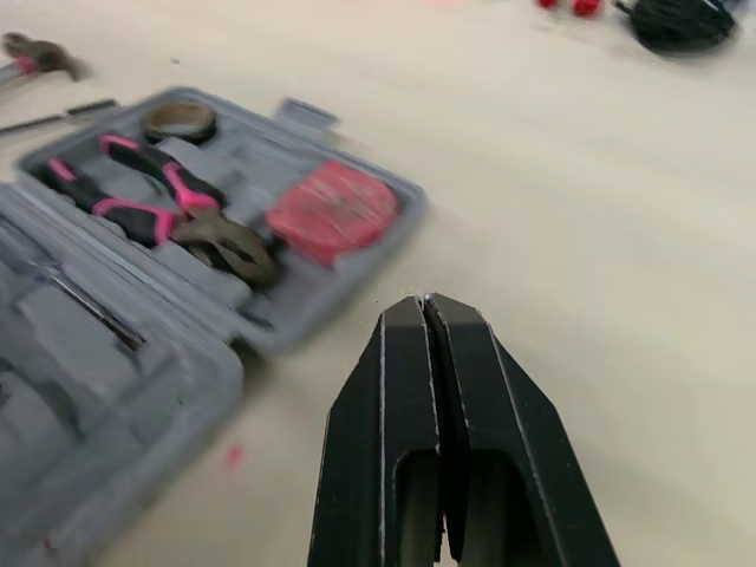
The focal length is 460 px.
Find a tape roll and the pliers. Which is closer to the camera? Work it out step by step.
Tape roll: at (187, 121), depth ≈ 28.2 cm
Pliers: at (229, 247), depth ≈ 21.1 cm
Comparison: 21.1 < 28.2
Answer: pliers
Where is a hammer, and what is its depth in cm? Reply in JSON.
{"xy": [36, 56], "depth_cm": 34.3}
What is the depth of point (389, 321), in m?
0.079
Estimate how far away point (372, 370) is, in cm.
7.0
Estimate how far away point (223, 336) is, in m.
0.179
